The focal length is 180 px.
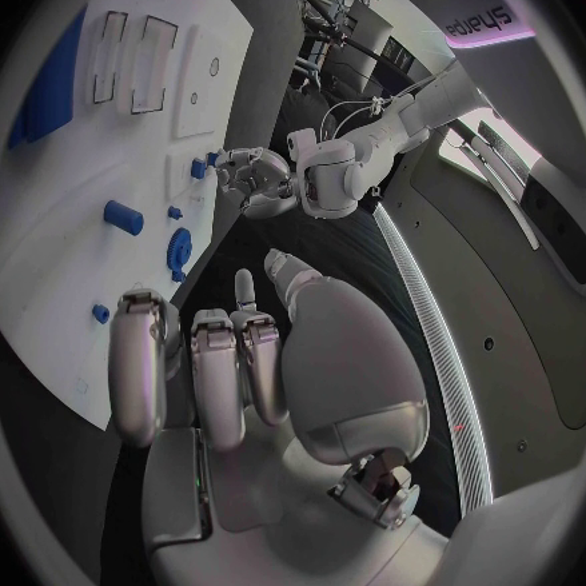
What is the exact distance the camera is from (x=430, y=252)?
4.666 feet

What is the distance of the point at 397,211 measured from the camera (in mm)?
2097

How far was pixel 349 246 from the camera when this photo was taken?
65.25 inches

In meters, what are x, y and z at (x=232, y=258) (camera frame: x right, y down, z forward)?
(-0.351, -0.162, 1.004)

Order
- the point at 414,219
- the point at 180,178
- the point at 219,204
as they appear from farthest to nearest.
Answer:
1. the point at 414,219
2. the point at 219,204
3. the point at 180,178

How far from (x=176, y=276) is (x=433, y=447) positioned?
4.514ft

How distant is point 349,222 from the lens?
2035 millimetres

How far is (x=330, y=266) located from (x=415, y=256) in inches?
41.83

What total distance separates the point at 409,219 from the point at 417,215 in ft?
0.439

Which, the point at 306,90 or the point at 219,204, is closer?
the point at 219,204

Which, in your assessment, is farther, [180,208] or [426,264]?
[426,264]

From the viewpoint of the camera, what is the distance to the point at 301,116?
3.587ft

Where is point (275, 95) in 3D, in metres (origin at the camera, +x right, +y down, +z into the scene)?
(-0.060, -0.538, 0.467)

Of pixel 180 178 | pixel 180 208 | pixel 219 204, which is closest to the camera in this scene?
pixel 180 178

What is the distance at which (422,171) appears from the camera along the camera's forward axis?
167.6 cm

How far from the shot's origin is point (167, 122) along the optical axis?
13.7cm

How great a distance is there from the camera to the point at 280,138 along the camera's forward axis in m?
1.222

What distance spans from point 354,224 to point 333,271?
1030 mm

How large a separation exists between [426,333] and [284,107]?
6.009 feet

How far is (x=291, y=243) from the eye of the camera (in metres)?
1.317

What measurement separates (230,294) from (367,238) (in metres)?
1.729

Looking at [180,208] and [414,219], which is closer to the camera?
[180,208]

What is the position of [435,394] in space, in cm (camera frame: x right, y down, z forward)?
(102.8, 58.9, 96.9)
